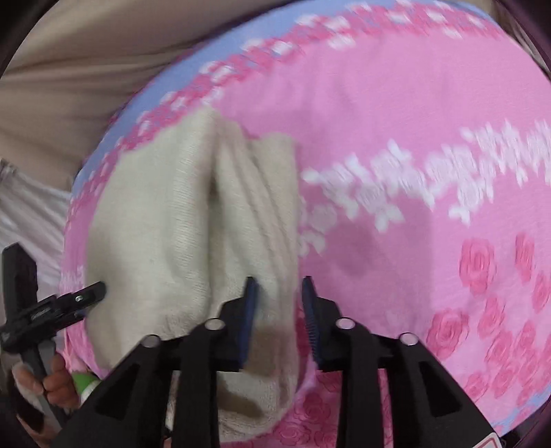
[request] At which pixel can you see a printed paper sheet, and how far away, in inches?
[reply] I can't tell, because I don't see any printed paper sheet.
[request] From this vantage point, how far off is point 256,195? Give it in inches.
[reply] Around 5.4 inches
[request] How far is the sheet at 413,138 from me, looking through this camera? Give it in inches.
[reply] Around 5.3 inches
